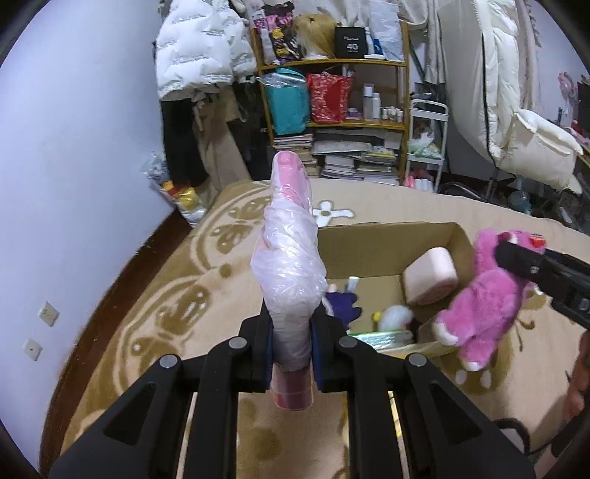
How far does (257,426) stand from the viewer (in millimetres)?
202

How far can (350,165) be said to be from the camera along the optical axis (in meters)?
1.12

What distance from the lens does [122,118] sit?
0.75 m

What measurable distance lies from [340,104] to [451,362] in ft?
3.50

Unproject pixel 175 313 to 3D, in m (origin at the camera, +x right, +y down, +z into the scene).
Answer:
(-0.194, 0.121, 0.330)

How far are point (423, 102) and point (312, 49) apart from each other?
567 mm

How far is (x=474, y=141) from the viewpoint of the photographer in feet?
2.07

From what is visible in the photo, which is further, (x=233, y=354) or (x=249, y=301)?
(x=249, y=301)

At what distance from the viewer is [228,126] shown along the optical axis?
1.01 meters

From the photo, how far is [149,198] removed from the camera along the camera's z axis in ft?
3.42

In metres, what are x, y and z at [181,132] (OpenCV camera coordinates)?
(-0.501, -0.494, 0.864)

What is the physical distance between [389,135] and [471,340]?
1.14 m

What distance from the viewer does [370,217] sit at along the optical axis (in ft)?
1.45

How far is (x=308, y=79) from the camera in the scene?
85.9 centimetres

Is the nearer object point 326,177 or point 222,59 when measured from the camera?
point 222,59

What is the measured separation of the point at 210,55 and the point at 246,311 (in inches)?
33.41

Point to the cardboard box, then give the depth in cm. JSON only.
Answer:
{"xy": [391, 240], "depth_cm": 26.9}

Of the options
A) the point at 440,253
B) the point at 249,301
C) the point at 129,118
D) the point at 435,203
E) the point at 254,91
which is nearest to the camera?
the point at 440,253
